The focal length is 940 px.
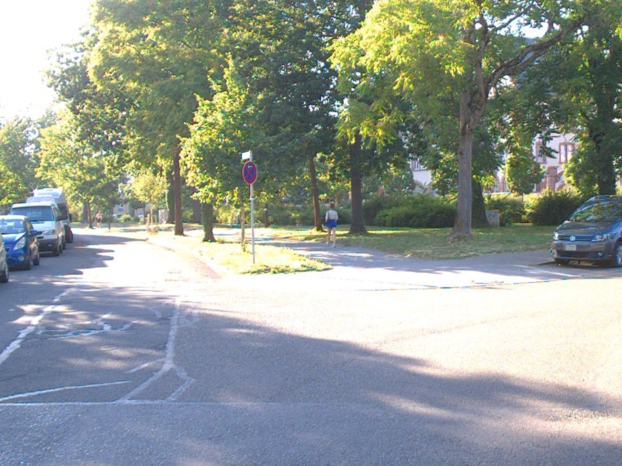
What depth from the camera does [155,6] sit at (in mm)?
42388

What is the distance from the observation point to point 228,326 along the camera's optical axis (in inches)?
485

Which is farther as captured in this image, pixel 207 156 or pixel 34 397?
pixel 207 156

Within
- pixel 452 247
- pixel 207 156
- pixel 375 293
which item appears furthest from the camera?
pixel 207 156

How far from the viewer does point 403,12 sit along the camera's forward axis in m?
24.3

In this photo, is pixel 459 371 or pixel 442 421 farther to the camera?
pixel 459 371

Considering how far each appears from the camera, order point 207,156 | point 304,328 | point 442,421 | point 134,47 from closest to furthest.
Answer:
point 442,421, point 304,328, point 207,156, point 134,47

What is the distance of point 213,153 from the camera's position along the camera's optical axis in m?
32.3

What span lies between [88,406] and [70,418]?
1.07ft

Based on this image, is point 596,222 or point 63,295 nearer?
point 63,295

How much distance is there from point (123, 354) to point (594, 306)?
269 inches

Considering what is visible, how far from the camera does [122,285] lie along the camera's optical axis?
20400 mm

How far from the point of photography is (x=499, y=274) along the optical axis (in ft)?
67.0

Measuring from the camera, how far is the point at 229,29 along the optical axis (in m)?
44.7

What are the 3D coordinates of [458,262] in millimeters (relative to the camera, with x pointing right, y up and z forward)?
(3746, -727, 23652)

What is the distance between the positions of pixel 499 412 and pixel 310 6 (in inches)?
1436

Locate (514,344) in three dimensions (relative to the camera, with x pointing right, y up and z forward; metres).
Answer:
(2.20, -1.15, 10.05)

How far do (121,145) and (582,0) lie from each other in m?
35.4

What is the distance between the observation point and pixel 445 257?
25189 millimetres

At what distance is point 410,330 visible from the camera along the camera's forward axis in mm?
11242

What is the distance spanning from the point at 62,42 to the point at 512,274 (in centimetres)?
4176

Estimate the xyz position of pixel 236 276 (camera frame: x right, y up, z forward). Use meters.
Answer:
(-1.82, -1.02, 23.54)

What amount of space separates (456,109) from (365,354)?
26.7 metres
